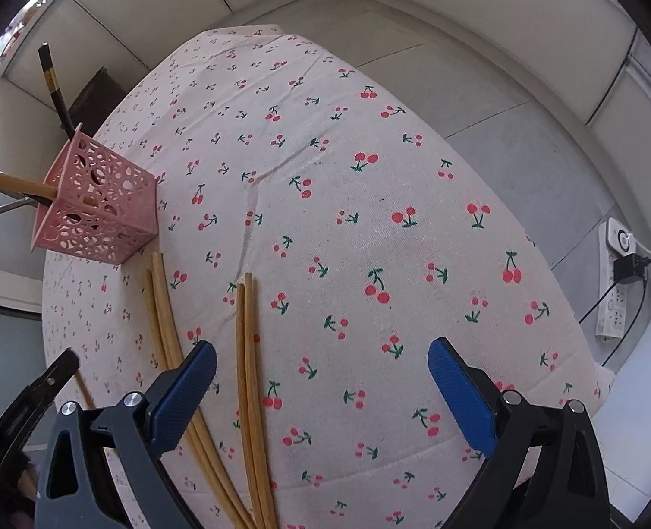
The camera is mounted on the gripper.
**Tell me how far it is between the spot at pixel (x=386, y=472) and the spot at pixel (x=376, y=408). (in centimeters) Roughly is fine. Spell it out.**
four centimetres

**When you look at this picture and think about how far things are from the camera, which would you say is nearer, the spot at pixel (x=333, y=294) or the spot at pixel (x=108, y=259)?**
the spot at pixel (x=333, y=294)

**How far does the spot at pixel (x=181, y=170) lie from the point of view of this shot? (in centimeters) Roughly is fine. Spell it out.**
twenty centimetres

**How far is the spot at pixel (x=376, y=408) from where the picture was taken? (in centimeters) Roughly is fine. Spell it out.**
twelve centimetres

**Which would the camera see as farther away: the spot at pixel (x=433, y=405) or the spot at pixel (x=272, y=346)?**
the spot at pixel (x=272, y=346)

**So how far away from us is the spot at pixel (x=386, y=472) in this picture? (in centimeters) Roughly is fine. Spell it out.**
eleven centimetres

